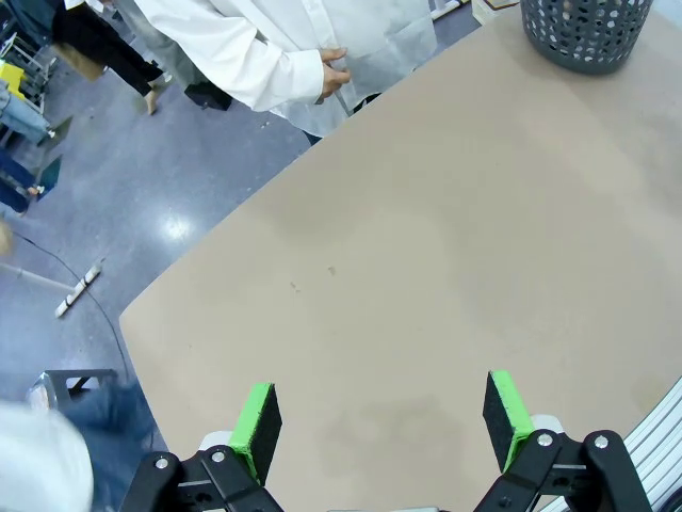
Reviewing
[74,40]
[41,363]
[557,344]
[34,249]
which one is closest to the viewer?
[557,344]

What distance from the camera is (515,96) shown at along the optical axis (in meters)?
0.486

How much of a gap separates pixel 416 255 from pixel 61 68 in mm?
4759

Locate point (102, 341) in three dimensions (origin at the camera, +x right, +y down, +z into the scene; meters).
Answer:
(-1.248, 0.427, 1.742)

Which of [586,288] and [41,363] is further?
[41,363]

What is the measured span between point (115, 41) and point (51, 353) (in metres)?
1.924

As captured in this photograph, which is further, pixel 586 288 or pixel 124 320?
pixel 124 320

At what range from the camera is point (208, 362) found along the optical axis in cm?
52.2

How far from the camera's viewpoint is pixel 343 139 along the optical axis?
0.555m

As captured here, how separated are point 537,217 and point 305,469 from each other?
430mm

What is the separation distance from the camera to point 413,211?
48.8cm

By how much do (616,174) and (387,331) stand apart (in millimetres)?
373

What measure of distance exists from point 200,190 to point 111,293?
0.753m

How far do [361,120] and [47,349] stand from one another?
8.035 ft

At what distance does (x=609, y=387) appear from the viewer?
0.349 metres

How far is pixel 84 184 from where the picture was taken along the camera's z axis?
2194 millimetres

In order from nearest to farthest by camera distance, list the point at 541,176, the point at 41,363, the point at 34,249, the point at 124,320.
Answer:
the point at 541,176, the point at 124,320, the point at 41,363, the point at 34,249

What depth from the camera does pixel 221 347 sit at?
0.522 m

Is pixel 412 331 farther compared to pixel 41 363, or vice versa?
pixel 41 363

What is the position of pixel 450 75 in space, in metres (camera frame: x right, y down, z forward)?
(0.172, -0.286, 0.531)

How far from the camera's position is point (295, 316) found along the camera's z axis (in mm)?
499

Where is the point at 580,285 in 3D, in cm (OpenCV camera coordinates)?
(28.6, 2.9, 39.4)

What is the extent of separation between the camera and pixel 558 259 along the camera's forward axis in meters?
0.411
